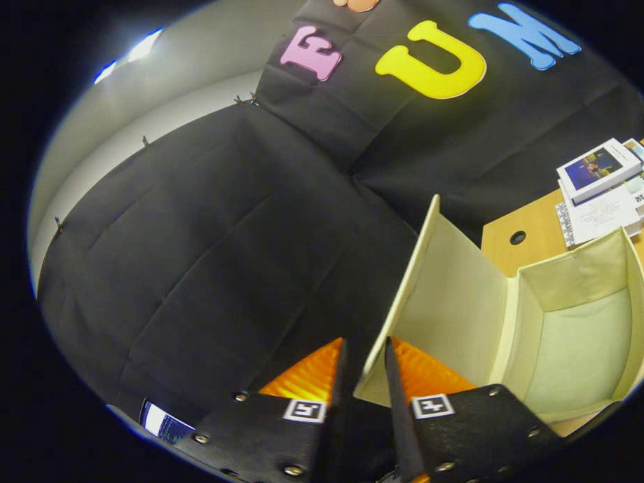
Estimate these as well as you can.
Point (551, 208) vs point (194, 137), which is nearer the lens?
1: point (551, 208)
2: point (194, 137)
1
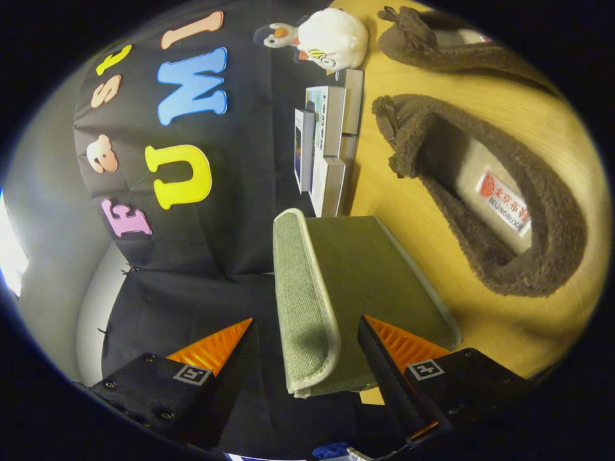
Point (304, 128) vs the box at pixel (365, 282), which is nearer the lens?
1: point (304, 128)
2: the box at pixel (365, 282)
2
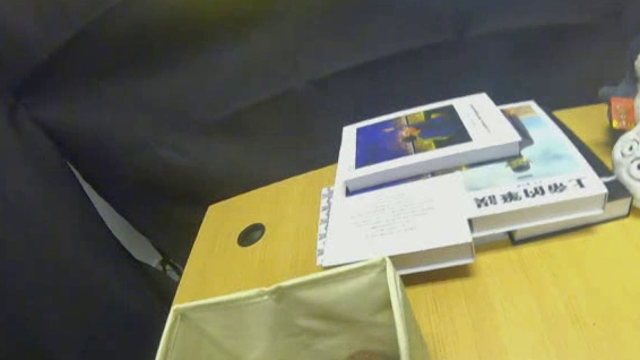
Point (541, 159) vs the cream fabric storage box at pixel (197, 353), which is nearer the lens?
1: the cream fabric storage box at pixel (197, 353)
2: point (541, 159)
1
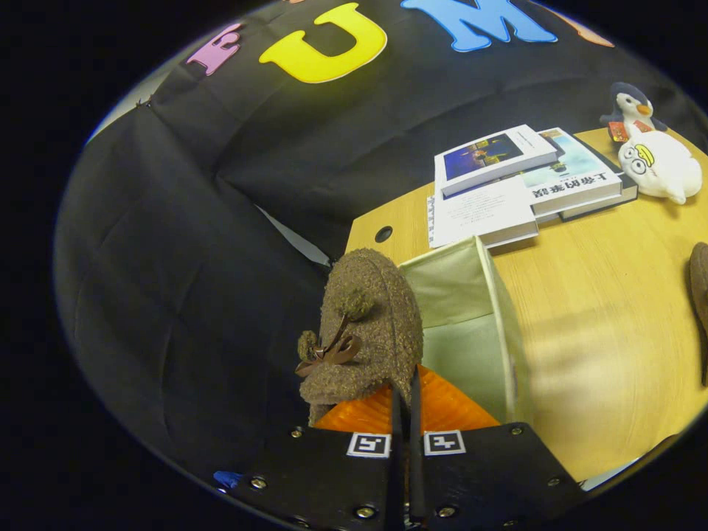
Point (465, 400) vs the wooden table at pixel (607, 332), which is nearer the lens?
1: point (465, 400)
2: the wooden table at pixel (607, 332)
1
